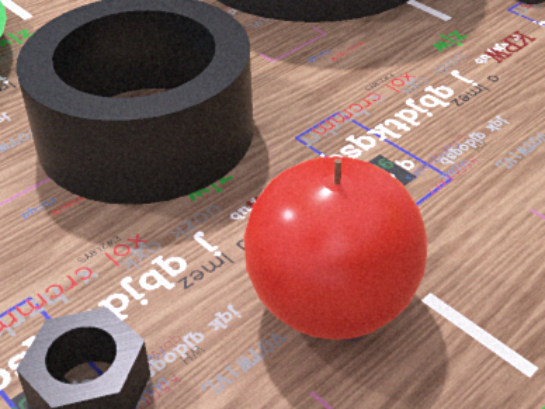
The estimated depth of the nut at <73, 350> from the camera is 319 mm.
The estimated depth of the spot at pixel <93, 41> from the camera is 426 mm.
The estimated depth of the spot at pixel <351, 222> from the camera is 292 mm.
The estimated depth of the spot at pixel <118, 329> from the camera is 312 mm.
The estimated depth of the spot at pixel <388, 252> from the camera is 293 mm.
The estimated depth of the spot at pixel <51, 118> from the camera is 370 mm.
